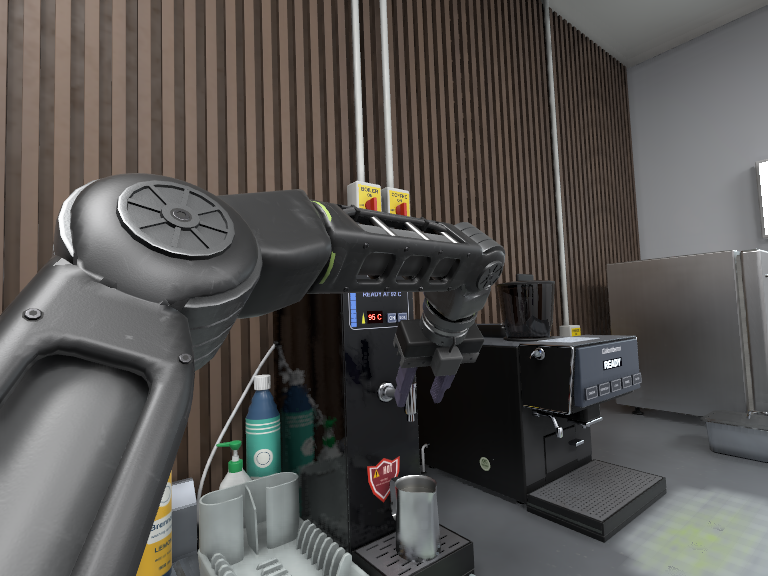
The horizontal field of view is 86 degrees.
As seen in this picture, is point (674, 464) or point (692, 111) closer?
point (674, 464)

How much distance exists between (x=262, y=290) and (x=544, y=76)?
1.881m

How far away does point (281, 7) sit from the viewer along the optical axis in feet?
3.278

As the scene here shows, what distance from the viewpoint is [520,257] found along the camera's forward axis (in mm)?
1534

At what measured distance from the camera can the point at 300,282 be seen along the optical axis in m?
0.285

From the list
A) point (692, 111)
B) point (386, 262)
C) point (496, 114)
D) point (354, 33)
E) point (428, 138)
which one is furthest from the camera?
point (692, 111)

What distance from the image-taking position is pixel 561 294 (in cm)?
170.1

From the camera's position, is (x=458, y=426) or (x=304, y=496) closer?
(x=304, y=496)

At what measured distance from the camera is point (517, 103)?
1594 mm

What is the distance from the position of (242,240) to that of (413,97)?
1.183 meters

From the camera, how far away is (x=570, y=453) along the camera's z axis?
995mm

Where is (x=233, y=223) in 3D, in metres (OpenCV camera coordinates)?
(-0.083, -0.036, 0.226)

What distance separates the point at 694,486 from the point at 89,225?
4.153 feet

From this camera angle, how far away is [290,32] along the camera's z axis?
102.6 cm

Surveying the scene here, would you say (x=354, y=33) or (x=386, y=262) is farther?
(x=354, y=33)

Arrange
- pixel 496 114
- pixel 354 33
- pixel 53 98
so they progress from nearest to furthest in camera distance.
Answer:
1. pixel 53 98
2. pixel 354 33
3. pixel 496 114

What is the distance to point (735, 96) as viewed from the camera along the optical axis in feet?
6.307

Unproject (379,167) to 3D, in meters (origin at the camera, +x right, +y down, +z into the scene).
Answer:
(-0.013, -0.341, 1.159)

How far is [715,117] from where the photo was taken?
1982 mm

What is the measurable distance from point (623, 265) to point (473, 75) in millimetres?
927

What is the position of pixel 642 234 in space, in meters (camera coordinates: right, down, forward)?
(1.410, -0.292, 2.231)

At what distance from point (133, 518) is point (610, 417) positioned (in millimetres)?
1786

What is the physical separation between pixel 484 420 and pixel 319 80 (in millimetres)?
953
